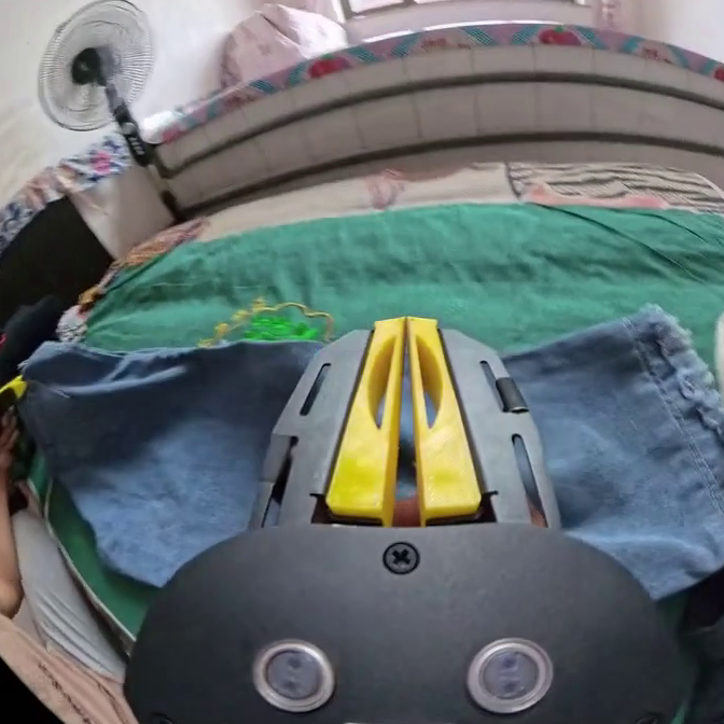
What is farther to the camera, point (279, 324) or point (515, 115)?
point (515, 115)

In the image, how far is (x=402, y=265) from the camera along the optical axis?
0.600 m

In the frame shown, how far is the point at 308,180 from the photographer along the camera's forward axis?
5.241ft

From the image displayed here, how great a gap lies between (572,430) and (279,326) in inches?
21.79

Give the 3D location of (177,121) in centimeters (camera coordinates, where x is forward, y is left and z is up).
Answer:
(137.6, 126.4, 145.3)

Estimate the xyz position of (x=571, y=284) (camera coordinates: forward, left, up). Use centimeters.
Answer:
(45.0, -37.7, 13.4)

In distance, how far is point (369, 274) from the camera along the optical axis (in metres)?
0.622

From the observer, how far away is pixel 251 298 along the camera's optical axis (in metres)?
0.717

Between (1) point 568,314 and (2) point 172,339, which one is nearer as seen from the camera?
(1) point 568,314

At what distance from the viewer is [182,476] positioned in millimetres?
450

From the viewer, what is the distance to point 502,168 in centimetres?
74.5

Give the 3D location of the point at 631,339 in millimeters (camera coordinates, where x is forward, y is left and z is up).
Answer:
(318, -379, 21)

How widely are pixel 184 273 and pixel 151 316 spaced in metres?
0.182

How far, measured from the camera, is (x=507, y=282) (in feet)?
1.635

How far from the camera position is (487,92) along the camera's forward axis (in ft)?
3.366

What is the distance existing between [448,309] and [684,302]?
45.5cm

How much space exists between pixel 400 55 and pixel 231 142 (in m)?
1.128

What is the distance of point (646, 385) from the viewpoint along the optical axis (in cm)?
28.5

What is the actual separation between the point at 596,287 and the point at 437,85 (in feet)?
4.543

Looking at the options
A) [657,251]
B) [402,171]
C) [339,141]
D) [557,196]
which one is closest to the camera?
[657,251]

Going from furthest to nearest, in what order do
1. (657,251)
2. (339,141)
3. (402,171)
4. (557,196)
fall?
(339,141), (402,171), (557,196), (657,251)

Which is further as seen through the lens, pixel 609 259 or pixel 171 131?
pixel 171 131

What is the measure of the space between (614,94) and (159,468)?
2.226m
